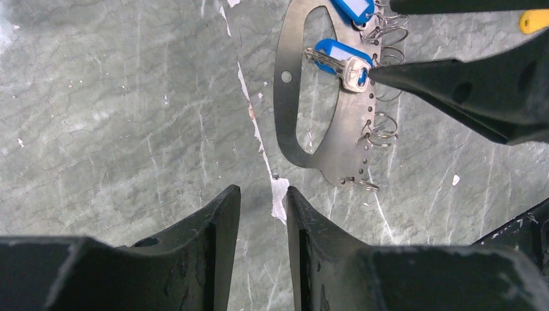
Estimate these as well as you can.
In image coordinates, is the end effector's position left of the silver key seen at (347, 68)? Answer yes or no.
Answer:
Yes.
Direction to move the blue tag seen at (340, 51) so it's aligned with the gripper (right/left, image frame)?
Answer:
Left.
